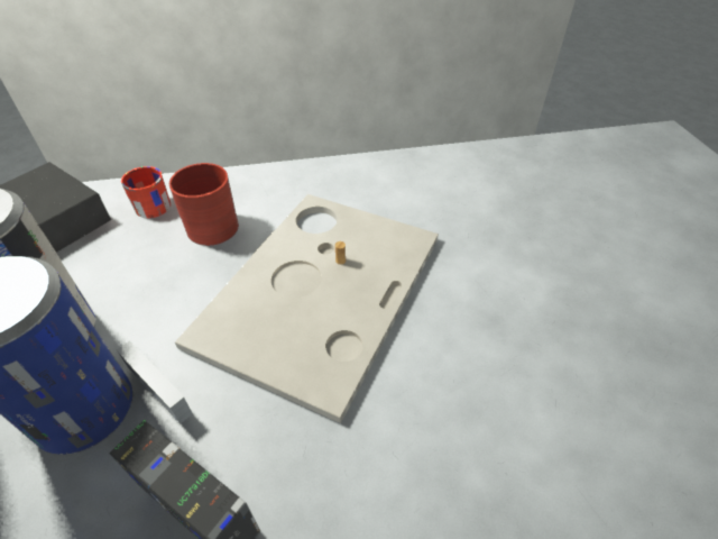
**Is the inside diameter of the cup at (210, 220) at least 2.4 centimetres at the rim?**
yes

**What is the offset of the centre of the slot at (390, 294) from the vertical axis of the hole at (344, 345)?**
6.3 centimetres

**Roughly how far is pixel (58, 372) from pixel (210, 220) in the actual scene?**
19.6 centimetres

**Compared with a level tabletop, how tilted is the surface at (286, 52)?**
90°

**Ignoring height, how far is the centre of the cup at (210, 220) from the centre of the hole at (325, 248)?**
11.9 centimetres

